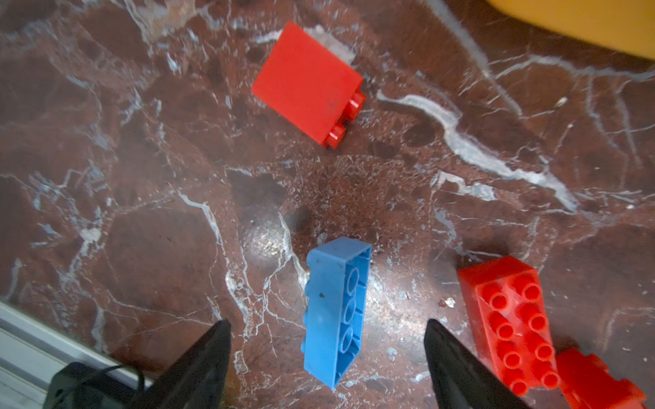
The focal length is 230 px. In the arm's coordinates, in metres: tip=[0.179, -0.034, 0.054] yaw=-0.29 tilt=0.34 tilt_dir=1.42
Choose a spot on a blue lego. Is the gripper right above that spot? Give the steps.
Blue lego: at (335, 288)
Where the gripper would land: (326, 308)
Gap right in the picture ≈ 0.004 m
Gap up in the picture ≈ 0.010 m
Picture right, in the arm's axes = (cos(yaw), sin(yaw)) = (cos(-0.29), sin(-0.29)) = (0.958, -0.286)
Picture up, in the arm's axes = (-sin(yaw), cos(yaw)) = (0.286, 0.958)
Move = gap right × picture right + gap up × picture up = 0.004 × (0.958, -0.286) + 0.010 × (0.286, 0.958) = (0.007, 0.008) m
New position = tip + move = (0.179, -0.034) + (0.007, 0.008) = (0.186, -0.026) m
Distance to move = √(0.007² + 0.008²) = 0.011 m
Lined up (within 0.02 m)? 0.011 < 0.02, so yes
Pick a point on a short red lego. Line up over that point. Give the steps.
Short red lego: at (305, 82)
Where the gripper would land: (326, 308)
Gap right in the picture ≈ -0.009 m
Gap up in the picture ≈ 0.097 m
Picture right, in the arm's axes = (cos(yaw), sin(yaw)) = (cos(-0.29), sin(-0.29)) = (0.958, -0.286)
Picture up, in the arm's axes = (-sin(yaw), cos(yaw)) = (0.286, 0.958)
Move = gap right × picture right + gap up × picture up = -0.009 × (0.958, -0.286) + 0.097 × (0.286, 0.958) = (0.019, 0.095) m
New position = tip + move = (0.179, -0.034) + (0.019, 0.095) = (0.198, 0.061) m
Distance to move = √(0.019² + 0.095²) = 0.097 m
Lined up to begin with (within 0.02 m)? 0.097 ≥ 0.02, so no
